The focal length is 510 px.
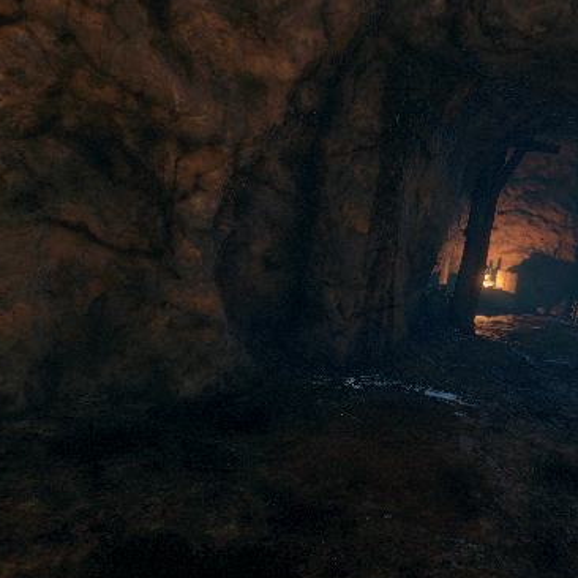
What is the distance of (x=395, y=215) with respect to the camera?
7186 mm

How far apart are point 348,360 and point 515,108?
17.7ft

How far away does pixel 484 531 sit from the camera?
12.0 ft

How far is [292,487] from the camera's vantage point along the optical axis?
3945 millimetres

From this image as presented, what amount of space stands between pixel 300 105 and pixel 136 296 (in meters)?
3.21

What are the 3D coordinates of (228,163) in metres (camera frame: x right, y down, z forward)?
(-0.64, -1.40, 5.67)

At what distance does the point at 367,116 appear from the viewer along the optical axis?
670 centimetres

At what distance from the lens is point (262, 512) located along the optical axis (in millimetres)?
3650

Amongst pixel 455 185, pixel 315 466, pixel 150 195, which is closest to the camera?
pixel 315 466

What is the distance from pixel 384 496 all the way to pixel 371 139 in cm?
464

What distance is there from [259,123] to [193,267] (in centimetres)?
184

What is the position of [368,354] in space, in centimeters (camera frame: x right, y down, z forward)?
(121, 96, 740)

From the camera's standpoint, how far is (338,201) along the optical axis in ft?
23.0

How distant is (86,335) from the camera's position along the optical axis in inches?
217

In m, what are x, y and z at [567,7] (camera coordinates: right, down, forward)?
(3.15, -3.18, 5.20)

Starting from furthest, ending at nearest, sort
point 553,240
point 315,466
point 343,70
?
point 553,240, point 343,70, point 315,466

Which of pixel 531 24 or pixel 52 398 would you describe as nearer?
pixel 52 398

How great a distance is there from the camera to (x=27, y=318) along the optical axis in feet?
15.7

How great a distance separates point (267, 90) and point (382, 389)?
385cm

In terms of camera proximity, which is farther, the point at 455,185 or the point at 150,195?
the point at 455,185

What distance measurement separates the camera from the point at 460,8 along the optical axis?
5.81m

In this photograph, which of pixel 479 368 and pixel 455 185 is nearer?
pixel 479 368

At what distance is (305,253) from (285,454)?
3.69 metres
